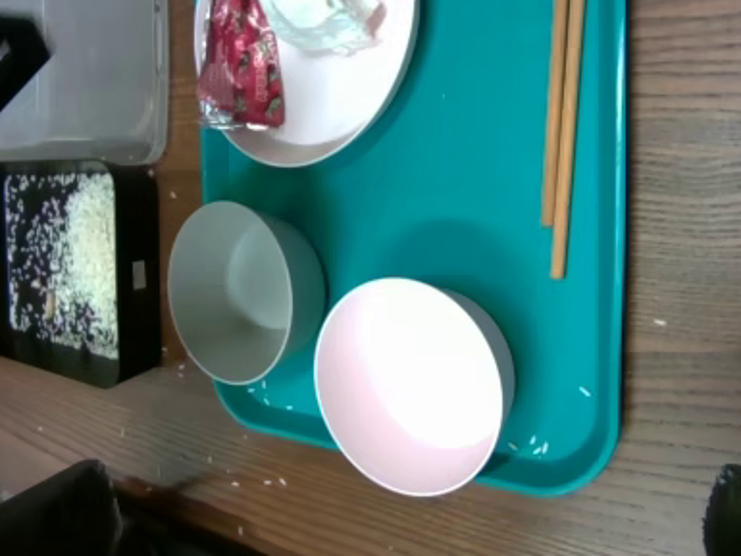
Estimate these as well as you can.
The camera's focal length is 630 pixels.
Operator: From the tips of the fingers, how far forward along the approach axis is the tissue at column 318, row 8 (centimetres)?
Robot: 30.8 centimetres
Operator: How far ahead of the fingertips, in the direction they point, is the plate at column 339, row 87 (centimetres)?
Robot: 33.9 centimetres
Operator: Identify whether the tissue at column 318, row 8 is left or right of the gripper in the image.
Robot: left
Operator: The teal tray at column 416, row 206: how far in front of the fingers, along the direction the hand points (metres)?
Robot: 0.289 metres
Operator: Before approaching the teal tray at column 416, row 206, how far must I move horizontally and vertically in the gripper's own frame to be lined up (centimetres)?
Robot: right 0.3 centimetres, down 5.3 centimetres
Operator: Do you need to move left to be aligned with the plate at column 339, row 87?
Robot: yes
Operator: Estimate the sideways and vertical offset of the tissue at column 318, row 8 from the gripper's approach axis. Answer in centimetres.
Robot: left 5.3 centimetres, up 5.9 centimetres
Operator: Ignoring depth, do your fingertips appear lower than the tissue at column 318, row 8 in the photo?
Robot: yes
